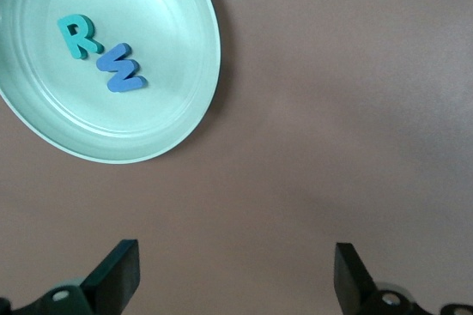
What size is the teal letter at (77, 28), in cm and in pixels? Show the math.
Real size ≈ 3.0 cm
Edge pixels: (71, 15), (87, 51)
Size in the image = √((87 - 71)² + (51 - 15)²) = 39 px
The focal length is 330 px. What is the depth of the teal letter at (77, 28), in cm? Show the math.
Depth = focal length · real size / size in the image = 330 · 3.0 / 39 = 25.4 cm
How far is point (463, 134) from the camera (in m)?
0.287
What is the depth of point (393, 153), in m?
0.297
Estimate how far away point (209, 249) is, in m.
0.348
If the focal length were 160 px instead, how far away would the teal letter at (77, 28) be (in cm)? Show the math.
Depth = focal length · real size / size in the image = 160 · 3.0 / 39 = 12.3 cm
